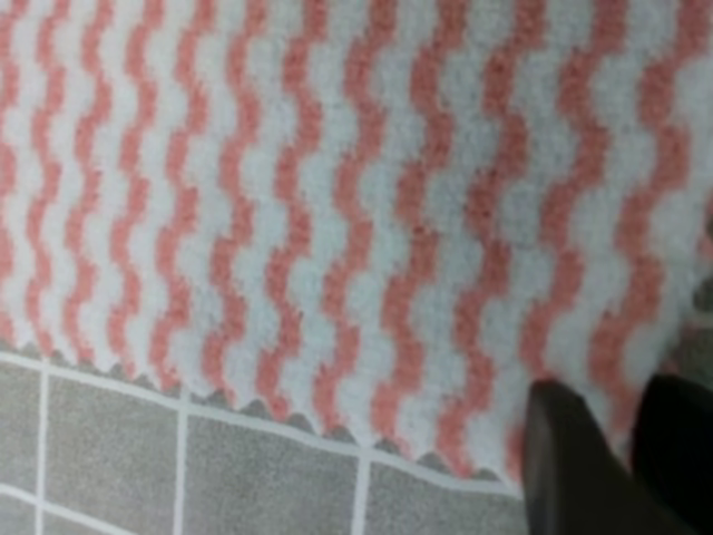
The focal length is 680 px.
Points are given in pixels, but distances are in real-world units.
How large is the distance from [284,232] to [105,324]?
0.057 meters

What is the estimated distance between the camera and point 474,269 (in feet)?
0.438

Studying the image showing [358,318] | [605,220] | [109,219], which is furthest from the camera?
[109,219]

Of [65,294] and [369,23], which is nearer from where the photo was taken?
[369,23]

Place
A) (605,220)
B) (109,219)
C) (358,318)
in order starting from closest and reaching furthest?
(605,220) < (358,318) < (109,219)

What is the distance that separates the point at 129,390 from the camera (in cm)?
17.2

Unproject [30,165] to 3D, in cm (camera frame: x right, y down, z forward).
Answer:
(-8.1, -3.2, 17.7)

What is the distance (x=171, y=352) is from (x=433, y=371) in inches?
2.59

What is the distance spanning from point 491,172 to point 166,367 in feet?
0.296

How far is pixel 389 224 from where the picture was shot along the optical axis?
0.457ft

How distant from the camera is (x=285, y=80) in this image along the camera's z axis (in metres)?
0.145

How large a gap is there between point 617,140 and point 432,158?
3.4cm

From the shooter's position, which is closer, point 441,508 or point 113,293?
point 441,508

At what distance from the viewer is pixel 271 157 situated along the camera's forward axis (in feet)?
0.487

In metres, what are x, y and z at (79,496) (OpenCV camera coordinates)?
(-0.071, 0.056, 0.183)

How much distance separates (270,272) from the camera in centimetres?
15.2

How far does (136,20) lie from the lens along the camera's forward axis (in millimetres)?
158

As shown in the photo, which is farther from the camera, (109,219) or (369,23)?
(109,219)

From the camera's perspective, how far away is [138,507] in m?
0.175

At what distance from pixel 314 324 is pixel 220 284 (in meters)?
0.026

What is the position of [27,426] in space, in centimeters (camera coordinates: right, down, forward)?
(-8.7, 3.8, 18.9)

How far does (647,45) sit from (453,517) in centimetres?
9.6

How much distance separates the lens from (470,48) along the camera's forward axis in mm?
129
